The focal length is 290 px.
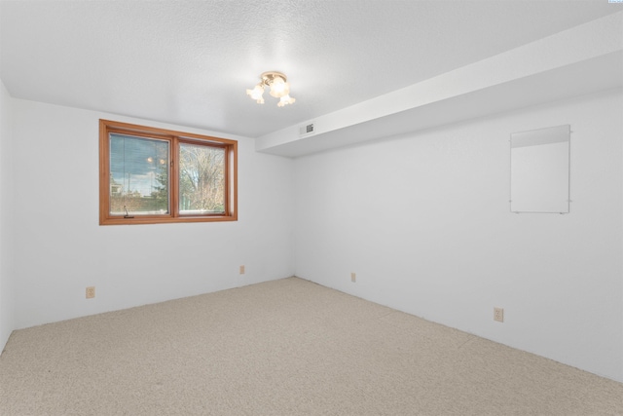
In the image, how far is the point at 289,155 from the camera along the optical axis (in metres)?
4.72

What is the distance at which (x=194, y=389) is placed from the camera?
74.7 inches

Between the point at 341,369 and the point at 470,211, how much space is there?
1.84 metres

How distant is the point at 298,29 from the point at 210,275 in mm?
3267

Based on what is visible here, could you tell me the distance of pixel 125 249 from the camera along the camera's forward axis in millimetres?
3348

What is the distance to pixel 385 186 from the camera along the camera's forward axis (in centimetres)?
352

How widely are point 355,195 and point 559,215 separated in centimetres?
211

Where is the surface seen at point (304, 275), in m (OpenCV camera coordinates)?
(-0.12, 1.08, 4.73)

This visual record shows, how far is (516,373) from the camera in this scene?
208cm

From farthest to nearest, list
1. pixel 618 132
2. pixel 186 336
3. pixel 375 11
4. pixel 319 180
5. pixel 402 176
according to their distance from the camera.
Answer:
pixel 319 180, pixel 402 176, pixel 186 336, pixel 618 132, pixel 375 11

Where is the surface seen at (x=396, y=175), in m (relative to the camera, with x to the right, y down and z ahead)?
(0.99, -0.37, 3.41)

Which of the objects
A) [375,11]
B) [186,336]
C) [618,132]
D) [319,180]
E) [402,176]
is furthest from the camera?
[319,180]

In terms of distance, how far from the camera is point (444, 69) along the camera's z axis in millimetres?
2195

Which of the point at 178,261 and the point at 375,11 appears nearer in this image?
the point at 375,11

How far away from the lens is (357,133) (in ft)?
11.0

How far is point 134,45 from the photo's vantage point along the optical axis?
188cm

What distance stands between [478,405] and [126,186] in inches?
155

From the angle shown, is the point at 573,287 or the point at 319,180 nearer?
the point at 573,287

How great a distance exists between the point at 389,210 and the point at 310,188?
150 centimetres

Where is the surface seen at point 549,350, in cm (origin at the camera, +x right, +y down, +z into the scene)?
(186, 111, 229)

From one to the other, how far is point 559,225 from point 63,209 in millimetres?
4503

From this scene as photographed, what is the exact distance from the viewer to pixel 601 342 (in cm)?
207
